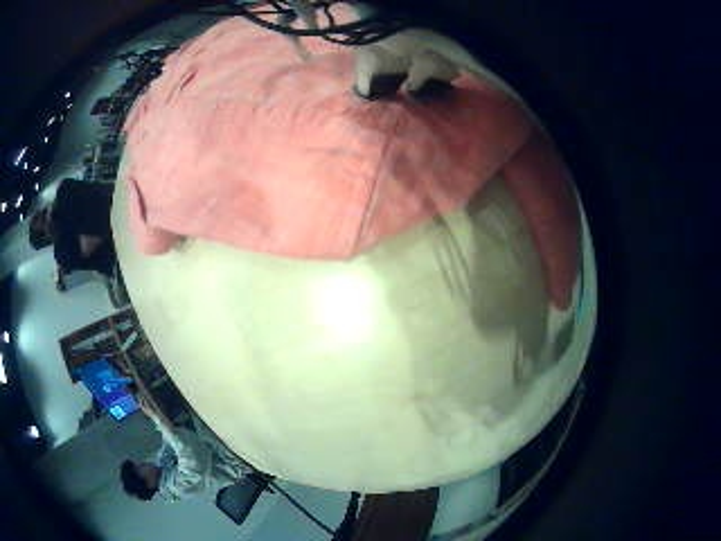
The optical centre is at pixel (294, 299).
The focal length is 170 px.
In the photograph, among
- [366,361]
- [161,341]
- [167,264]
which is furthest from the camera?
[161,341]

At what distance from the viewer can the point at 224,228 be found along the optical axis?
64 mm

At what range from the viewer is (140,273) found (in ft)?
0.634

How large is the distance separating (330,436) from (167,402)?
1.315 meters

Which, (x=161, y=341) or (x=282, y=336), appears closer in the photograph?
(x=282, y=336)

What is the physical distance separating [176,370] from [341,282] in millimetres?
297

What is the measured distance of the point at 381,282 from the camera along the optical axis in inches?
2.48

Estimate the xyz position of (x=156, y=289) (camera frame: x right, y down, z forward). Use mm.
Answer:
(-170, -13, 171)

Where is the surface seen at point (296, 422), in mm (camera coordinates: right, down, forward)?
(1, 101, 119)

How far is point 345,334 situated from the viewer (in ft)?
0.253

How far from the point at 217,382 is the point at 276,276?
5.71 inches

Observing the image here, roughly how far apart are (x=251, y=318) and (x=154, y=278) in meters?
0.160

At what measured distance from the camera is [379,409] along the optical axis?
0.080 metres

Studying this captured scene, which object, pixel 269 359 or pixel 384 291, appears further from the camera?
pixel 269 359

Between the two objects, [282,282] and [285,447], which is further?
[285,447]

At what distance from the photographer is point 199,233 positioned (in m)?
0.069

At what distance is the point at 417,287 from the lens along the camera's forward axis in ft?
0.186

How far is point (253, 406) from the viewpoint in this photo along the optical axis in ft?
0.463

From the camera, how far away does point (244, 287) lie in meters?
0.097

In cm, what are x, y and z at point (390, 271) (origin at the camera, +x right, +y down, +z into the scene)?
(3.8, -1.1, 6.0)

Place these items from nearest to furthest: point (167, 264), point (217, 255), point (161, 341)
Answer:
point (217, 255), point (167, 264), point (161, 341)

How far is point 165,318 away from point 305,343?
19.2cm

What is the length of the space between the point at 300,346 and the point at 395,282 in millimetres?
58
